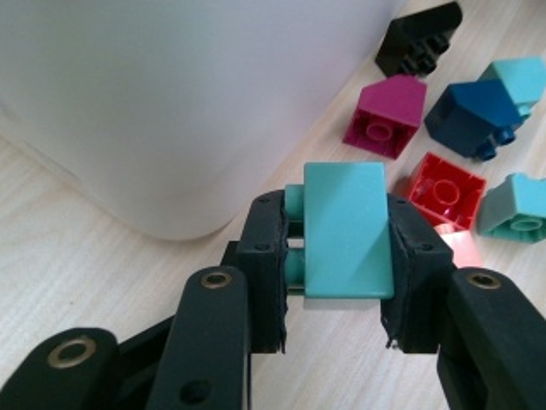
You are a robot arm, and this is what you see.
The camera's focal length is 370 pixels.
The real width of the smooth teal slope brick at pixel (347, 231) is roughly 2.2 centimeters.
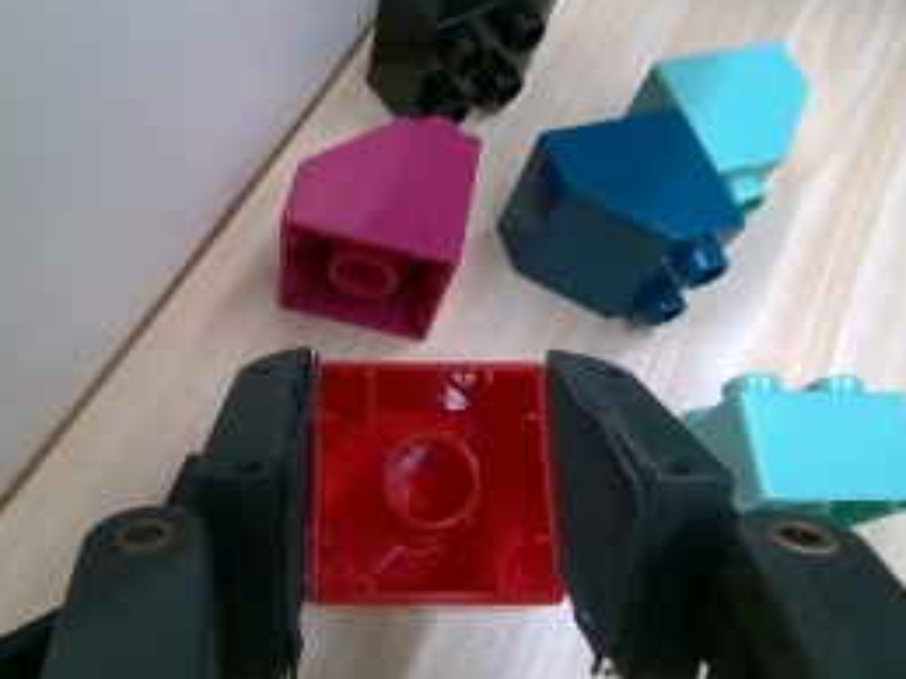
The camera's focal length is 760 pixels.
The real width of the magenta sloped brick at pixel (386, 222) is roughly 3.2 centimeters.
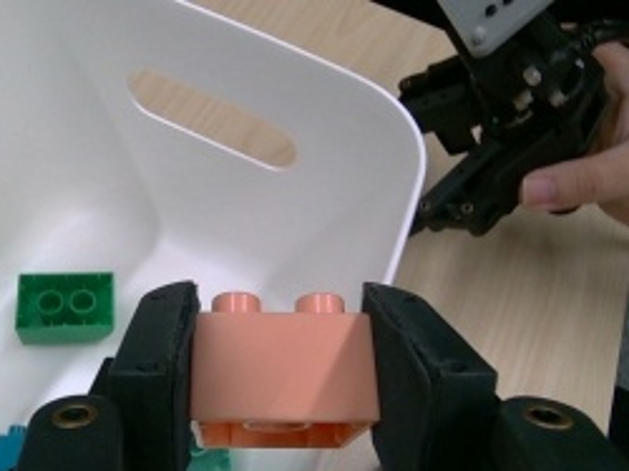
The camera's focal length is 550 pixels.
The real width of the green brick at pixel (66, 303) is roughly 4.6 centimeters.
